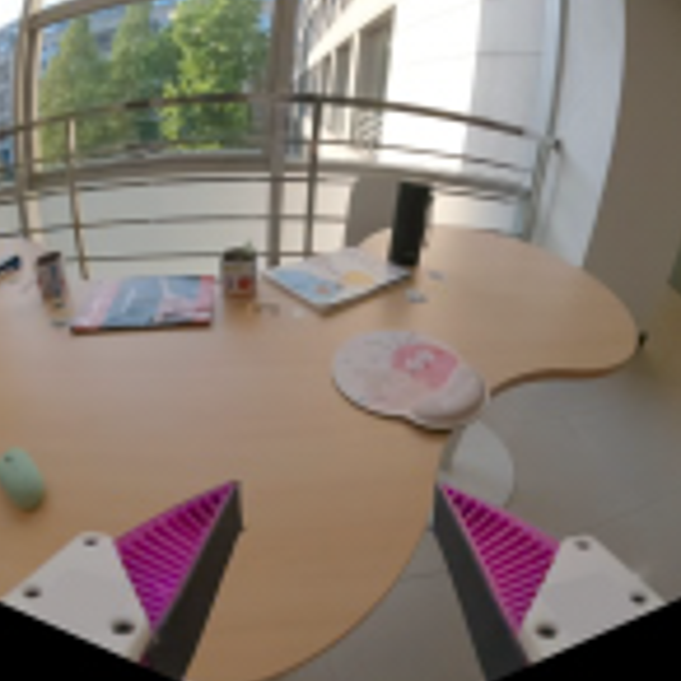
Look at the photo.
Query: Please report the distance between the lens and pixel (240, 613). Roughly is fine. Don't use digits.
Result: thirty centimetres
Query: how far past the curved wooden table @ (235, 403) is the book @ (347, 272), depth-wise
Roughly is fine. Don't use digits.
Result: thirty-six centimetres
Query: Range to pixel (328, 11)? Roughly is fine. Don't use digits.
Result: one hundred fifty-five centimetres
